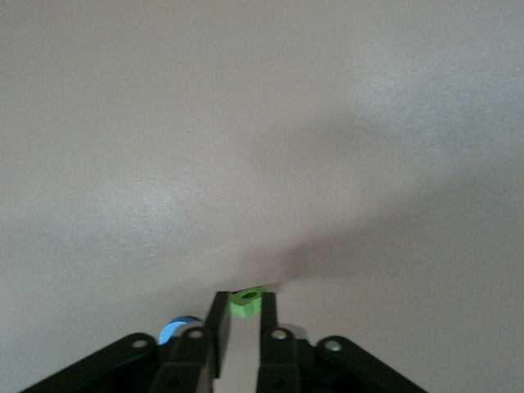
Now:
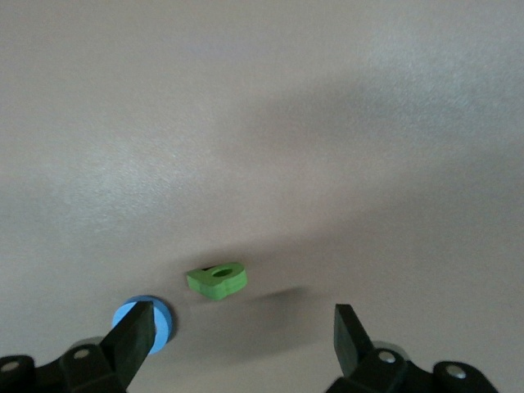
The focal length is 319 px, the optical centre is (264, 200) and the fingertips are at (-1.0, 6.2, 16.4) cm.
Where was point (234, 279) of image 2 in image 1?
[258, 300]
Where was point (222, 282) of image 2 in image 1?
[249, 302]
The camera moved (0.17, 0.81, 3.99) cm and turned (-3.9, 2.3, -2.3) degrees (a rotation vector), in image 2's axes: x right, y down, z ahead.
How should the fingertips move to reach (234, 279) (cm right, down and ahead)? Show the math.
Same point in image 1: (258, 300)
Lens distortion: small
Without the rotation = (258, 300) rotated by (3.9, -2.3, 2.3) degrees = (242, 276)
Shift in x = 242 - 234 = 8 px, too small to triangulate
Estimated depth ~ 15.8 cm
Right of the camera = (x - centre x) * depth / focal length = (234 - 264) * 15.8 / 319 = -1.5 cm
Down from the camera = (y - centre y) * depth / focal length = (279 - 200) * 15.8 / 319 = 3.9 cm
Offset = (right, down, depth) - fingertips = (-1.5, 3.9, 15.8) - (-1.0, 6.2, 16.4) = (-0.5, -2.3, -0.6) cm
Between the fingers? no
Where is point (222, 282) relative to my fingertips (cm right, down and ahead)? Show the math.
Same point in image 1: (249, 302)
Lens distortion: small
Without the rotation = (249, 302) rotated by (3.9, -2.3, 2.3) degrees = (233, 278)
Shift in x = 233 - 222 = 11 px
Pixels from centre = 233 - 264 = -31 px
Depth = (focal length * move right - pixels from centre * move ahead) / shift = (319 * 0.17 - (-31) * 3.99) / 11 = (54.23 - (-123.69)) / 11 = 177.92 / 11 = 16.2 cm
Right of the camera = (x - centre x) * depth / focal length = (222 - 264) * 16.2 / 319 = -2.1 cm
Down from the camera = (y - centre y) * depth / focal length = (282 - 200) * 16.2 / 319 = 4.2 cm
Offset = (right, down, depth) - fingertips = (-2.1, 4.2, 16.2) - (-1.0, 6.2, 16.4) = (-1.1, -2.0, -0.2) cm
Between the fingers? no
